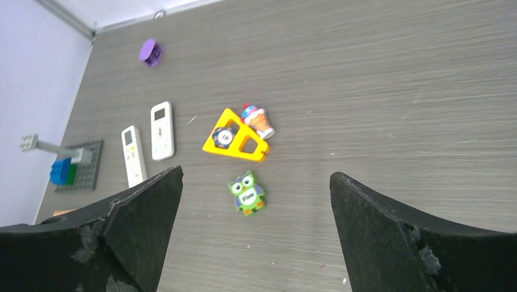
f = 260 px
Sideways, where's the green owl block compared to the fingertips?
Left 1.7 centimetres.
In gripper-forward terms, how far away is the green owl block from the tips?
14.6 centimetres.
